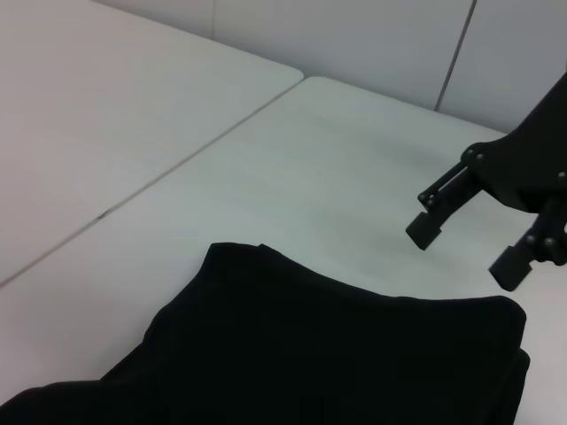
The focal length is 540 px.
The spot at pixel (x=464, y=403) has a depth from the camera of 357mm.
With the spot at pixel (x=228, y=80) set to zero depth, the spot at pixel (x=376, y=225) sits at -234mm.
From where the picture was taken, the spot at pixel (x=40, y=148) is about 541mm away.
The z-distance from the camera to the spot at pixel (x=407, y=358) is 383mm.
